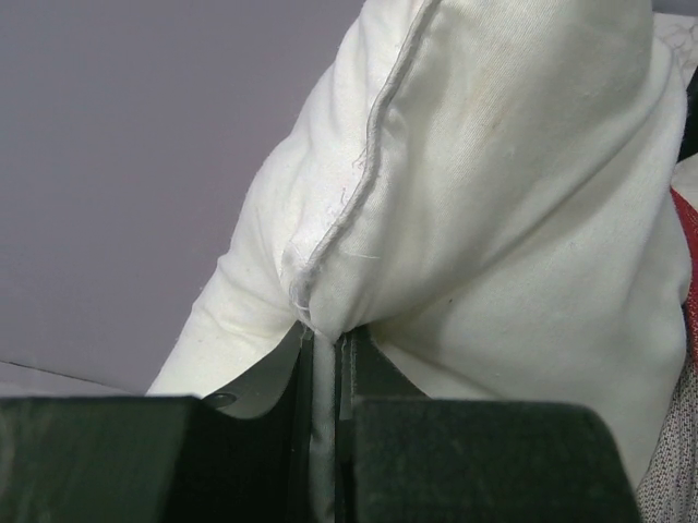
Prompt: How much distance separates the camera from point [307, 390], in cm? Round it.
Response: ~8 centimetres

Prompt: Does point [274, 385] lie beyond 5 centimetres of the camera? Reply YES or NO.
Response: YES

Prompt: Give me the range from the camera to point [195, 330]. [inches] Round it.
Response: ~6 inches

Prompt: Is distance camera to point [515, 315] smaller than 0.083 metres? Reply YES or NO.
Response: NO

